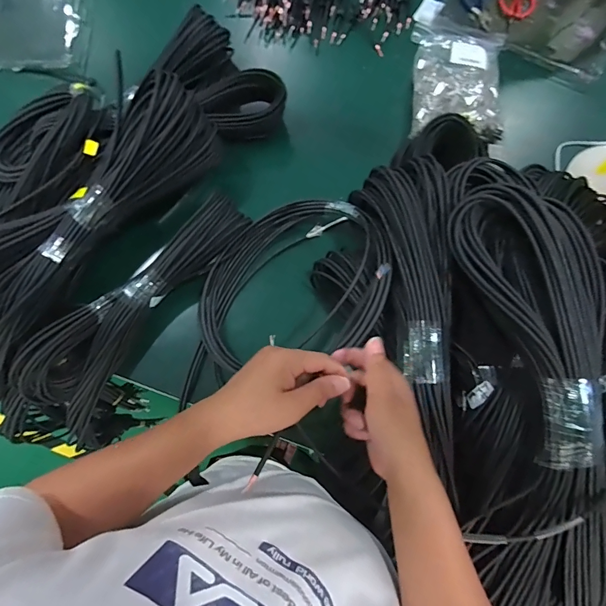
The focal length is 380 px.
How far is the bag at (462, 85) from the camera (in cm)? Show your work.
Edges: (490, 34), (490, 143)
Actual span ≈ 21.3 cm
Apparent span = 143 - 34 = 109 px
Depth = focal length × actual span / apparent span = 380 × 21.3 / 109 = 74.3 cm
